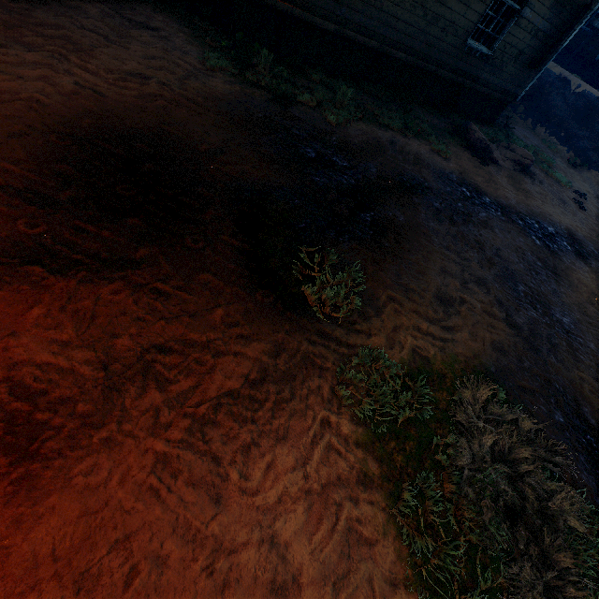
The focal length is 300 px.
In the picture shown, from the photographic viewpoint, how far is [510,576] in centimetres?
246

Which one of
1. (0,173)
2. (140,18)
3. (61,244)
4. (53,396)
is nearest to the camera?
(53,396)

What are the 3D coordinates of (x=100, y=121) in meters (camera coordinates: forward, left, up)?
(3.86, 2.56, 2.30)

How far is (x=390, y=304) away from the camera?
3871mm

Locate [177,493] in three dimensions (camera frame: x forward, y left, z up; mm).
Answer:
(2014, 821, -1306)

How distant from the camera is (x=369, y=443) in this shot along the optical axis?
2.69 metres

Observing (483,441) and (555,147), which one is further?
(555,147)

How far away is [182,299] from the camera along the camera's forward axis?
2846mm

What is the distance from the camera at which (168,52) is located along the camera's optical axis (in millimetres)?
5652

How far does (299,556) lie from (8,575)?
1630 mm

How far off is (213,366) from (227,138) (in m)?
3.80

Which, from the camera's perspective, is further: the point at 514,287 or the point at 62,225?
the point at 514,287

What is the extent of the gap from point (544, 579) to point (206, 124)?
6.36 meters

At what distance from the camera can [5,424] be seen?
6.23ft

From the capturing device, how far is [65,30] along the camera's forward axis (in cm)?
474

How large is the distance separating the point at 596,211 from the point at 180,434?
15102 millimetres

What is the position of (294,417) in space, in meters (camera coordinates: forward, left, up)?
(2.60, 0.04, -1.03)

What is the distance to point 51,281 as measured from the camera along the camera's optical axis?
2504 mm

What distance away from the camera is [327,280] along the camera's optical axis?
12.2ft

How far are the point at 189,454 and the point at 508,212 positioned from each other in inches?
341

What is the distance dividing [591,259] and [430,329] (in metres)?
7.25

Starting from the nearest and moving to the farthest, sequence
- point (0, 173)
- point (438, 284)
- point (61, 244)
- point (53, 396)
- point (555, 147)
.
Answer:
point (53, 396) → point (61, 244) → point (0, 173) → point (438, 284) → point (555, 147)

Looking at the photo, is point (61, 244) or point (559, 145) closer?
point (61, 244)
